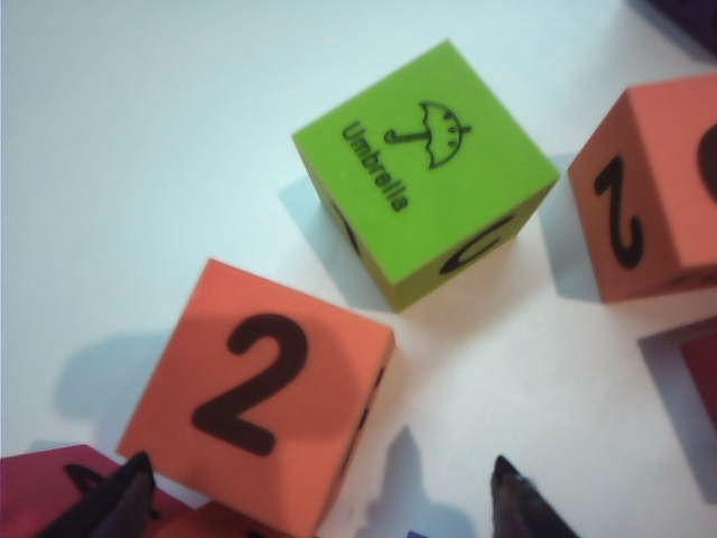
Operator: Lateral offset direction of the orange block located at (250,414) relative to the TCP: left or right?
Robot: left
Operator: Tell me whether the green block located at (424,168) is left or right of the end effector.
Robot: right
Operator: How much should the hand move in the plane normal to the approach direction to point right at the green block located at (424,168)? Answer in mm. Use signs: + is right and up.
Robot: [23, 39]
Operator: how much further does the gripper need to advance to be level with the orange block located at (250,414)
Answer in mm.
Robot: 21
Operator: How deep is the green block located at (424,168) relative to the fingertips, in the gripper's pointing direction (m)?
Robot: 0.06
